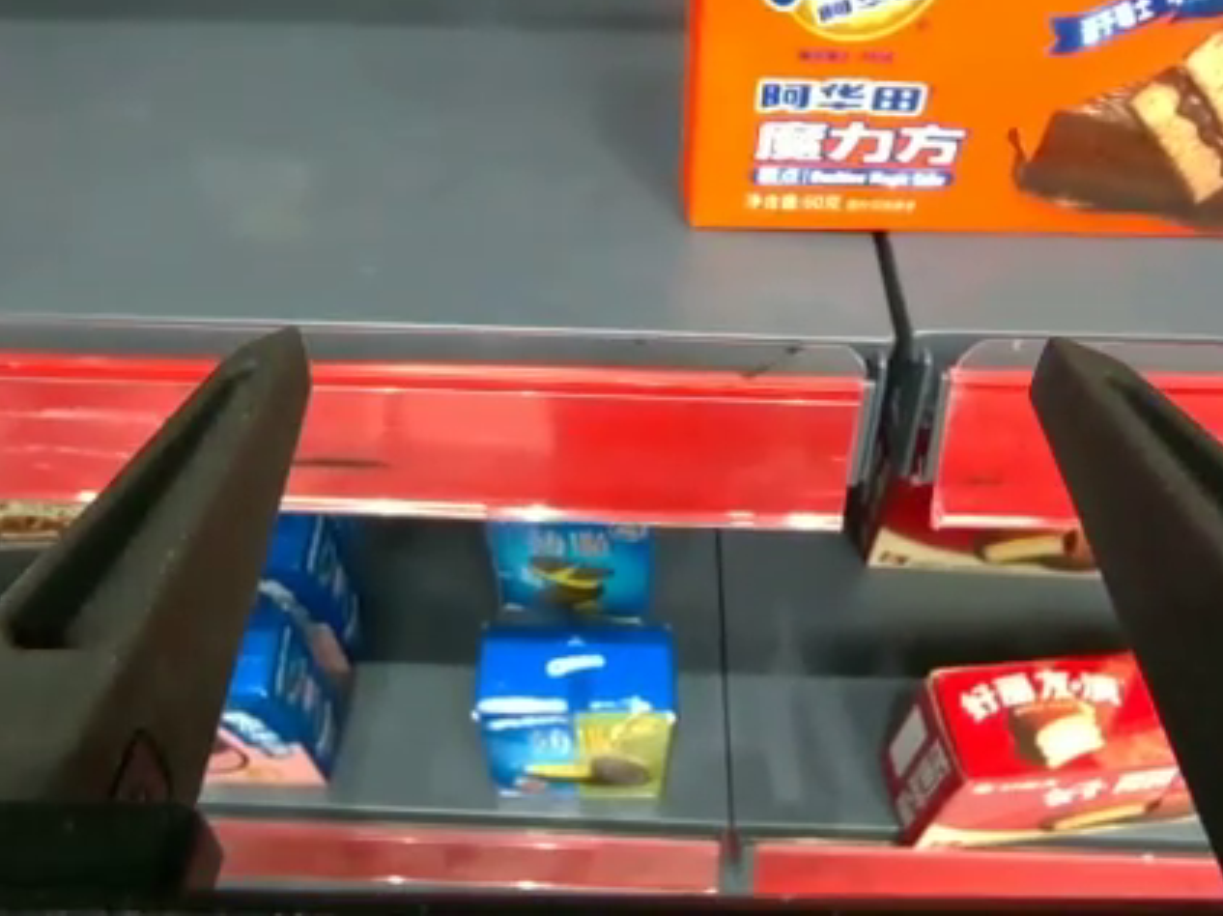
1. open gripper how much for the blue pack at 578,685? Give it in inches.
Looks like 3.9 in.
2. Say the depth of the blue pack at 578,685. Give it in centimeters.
The camera is 47.9 cm from the blue pack at 578,685.
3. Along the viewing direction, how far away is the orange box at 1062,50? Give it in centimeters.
20.5 cm.
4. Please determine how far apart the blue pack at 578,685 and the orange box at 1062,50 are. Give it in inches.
14.6 in or so.
